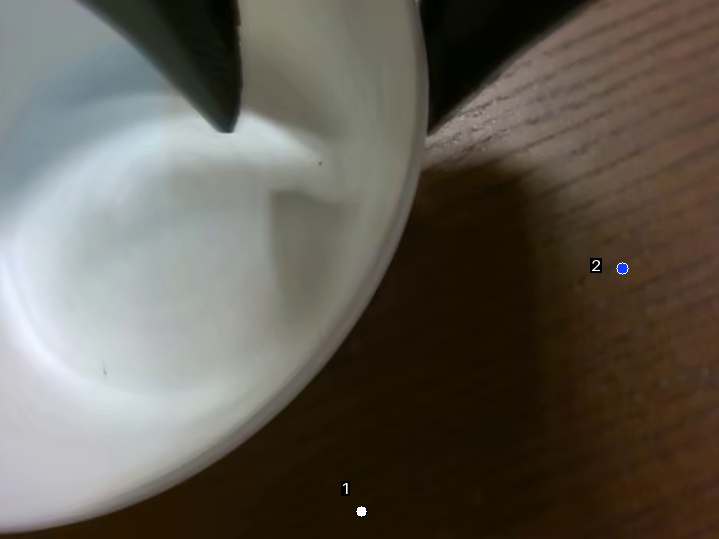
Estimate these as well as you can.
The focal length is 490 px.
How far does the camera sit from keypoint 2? about 0.105 meters
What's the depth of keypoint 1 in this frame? about 0.098 meters
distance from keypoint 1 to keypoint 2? about 0.074 meters
